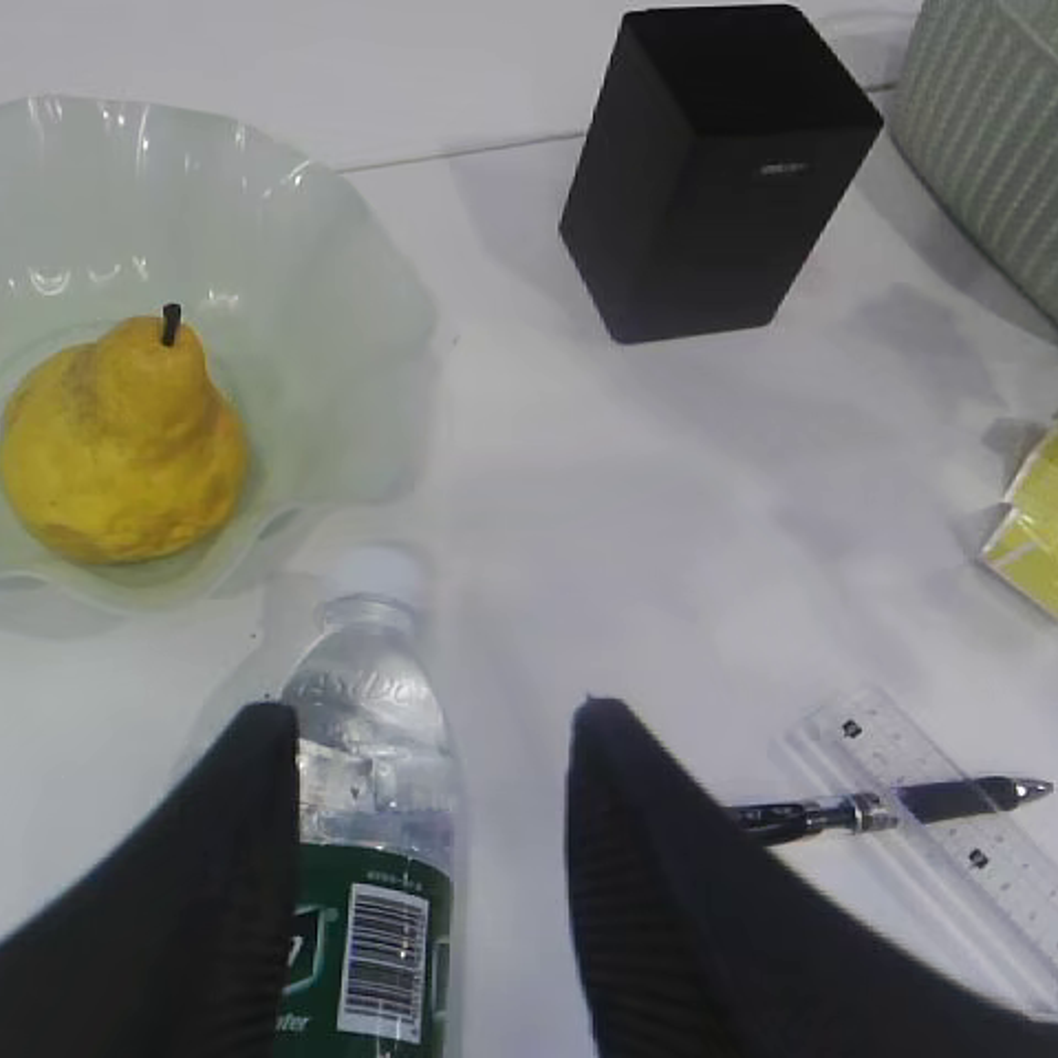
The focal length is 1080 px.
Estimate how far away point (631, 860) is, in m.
0.10
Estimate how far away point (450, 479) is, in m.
0.39
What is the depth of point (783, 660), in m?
0.37
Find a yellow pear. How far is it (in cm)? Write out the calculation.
Location: (122, 450)
Endpoints: (11, 504), (224, 398)
Size in pixels = √((224 − 11)² + (504 − 398)²) = 238 px
Physical size ≈ 7.0 cm
Depth = focal length × physical size ÷ size in pixels = 1080 × 7.0 ÷ 238 = 31.8 cm
